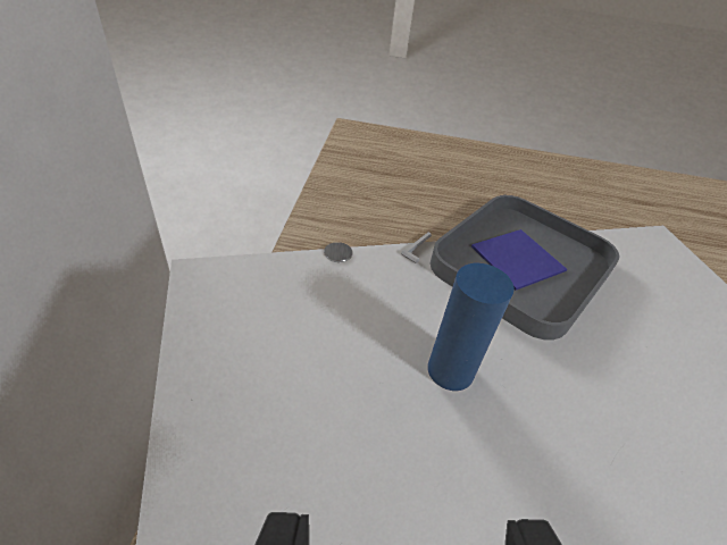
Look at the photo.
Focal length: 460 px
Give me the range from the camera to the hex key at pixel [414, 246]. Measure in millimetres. The hex key at pixel [414, 246] appears at a camera distance of 393 millimetres.
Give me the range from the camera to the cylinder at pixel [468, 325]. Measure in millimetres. The cylinder at pixel [468, 325] appears at a camera distance of 253 millimetres.
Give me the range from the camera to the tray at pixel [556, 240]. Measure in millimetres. The tray at pixel [556, 240] appears at a camera distance of 421 millimetres.
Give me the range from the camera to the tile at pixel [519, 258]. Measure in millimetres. The tile at pixel [519, 258] appears at a camera distance of 393 millimetres.
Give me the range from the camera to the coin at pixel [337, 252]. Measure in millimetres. The coin at pixel [337, 252] appears at a camera distance of 382 millimetres.
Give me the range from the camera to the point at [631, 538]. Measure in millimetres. The point at [631, 538] appears at a camera distance of 241 millimetres.
